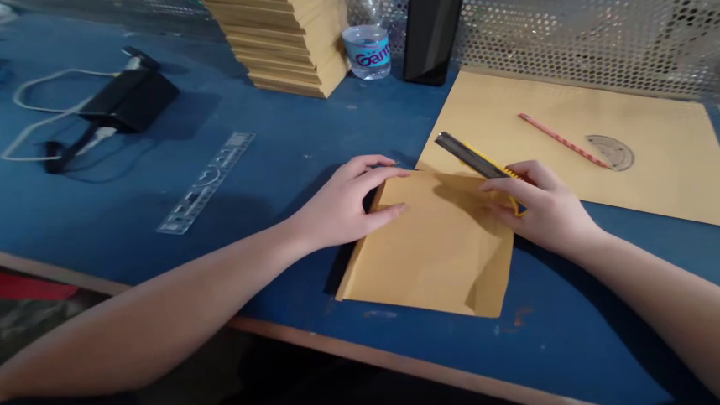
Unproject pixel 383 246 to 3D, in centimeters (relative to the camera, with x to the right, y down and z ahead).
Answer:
(2.8, 6.7, 31.5)

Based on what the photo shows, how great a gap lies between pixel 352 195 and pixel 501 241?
184mm

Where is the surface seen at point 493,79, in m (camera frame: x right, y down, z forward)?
(0.239, -0.298, 0.432)

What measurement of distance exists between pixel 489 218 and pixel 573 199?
0.099 meters

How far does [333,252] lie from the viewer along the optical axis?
1.035 feet

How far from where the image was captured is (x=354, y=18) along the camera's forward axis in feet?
1.392

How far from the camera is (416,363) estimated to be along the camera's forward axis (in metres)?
0.263

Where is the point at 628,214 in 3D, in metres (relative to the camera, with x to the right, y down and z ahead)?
(0.330, 0.022, 0.274)

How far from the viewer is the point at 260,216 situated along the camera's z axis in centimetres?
37.6

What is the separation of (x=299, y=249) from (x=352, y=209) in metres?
0.071

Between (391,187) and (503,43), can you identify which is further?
(503,43)

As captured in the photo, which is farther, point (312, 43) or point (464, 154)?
point (312, 43)

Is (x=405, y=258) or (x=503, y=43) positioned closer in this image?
(x=405, y=258)

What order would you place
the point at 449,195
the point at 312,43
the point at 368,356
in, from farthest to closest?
the point at 312,43
the point at 449,195
the point at 368,356

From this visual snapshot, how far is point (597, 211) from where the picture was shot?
28.5 cm

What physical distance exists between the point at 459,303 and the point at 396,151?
26.8 centimetres

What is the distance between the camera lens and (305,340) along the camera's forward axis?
0.299m

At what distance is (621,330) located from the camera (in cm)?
22.8

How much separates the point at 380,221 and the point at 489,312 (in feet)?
0.539

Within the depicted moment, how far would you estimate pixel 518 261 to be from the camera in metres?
0.280

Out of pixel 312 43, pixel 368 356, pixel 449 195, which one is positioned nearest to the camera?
pixel 368 356

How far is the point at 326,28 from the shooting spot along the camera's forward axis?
1.302 ft

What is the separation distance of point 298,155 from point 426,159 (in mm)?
189
